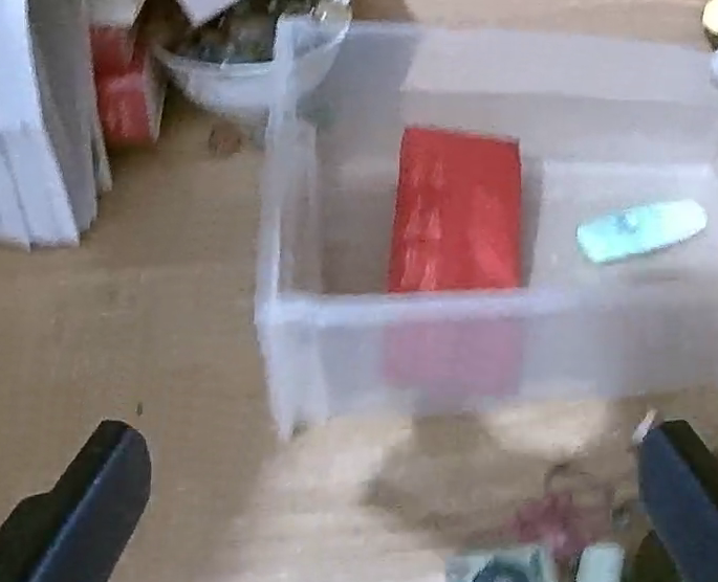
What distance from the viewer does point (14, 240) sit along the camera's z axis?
0.28 meters

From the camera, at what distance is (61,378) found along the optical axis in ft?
0.78

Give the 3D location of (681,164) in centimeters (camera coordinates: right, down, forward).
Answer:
(18.9, -7.3, 33.9)

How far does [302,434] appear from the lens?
0.757 ft

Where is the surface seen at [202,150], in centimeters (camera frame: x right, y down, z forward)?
(-8.3, -7.4, 33.0)

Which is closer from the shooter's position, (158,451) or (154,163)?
(158,451)

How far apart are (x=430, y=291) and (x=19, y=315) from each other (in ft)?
0.59

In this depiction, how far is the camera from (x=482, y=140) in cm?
29.0

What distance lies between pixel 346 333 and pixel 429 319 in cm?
2.3

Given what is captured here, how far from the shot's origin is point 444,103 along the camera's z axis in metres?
0.30

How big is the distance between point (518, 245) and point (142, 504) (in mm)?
201

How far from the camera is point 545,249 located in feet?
0.96

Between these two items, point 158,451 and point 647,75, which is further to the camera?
point 647,75

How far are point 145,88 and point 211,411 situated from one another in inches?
6.24

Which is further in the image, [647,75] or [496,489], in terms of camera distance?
[647,75]

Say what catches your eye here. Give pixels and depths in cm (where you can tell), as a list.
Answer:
- small mint-green bottle (639, 230): 28.0 cm
- red packet (456, 215): 27.2 cm
- clear plastic bin (553, 351)

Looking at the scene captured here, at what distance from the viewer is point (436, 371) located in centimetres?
20.4

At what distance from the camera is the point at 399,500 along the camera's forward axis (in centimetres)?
21.6
